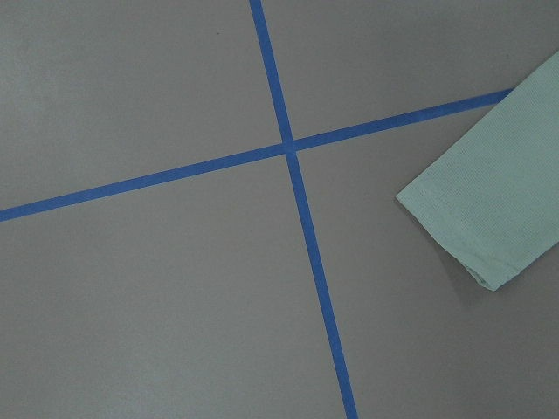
camera depth of point [154, 236] (cm) ... 37
lens-to-point [211, 400] distance (cm) ... 37
real distance point [432, 204] to point [154, 236] (cm) ... 25
point [417, 116] distance from viewpoint (cm) ... 36
point [304, 25] depth value (cm) ... 36
point [224, 32] depth value (cm) ... 36
dist point [417, 116] to point [304, 25] (cm) ... 13
camera-to-point [432, 204] distance (cm) ... 36
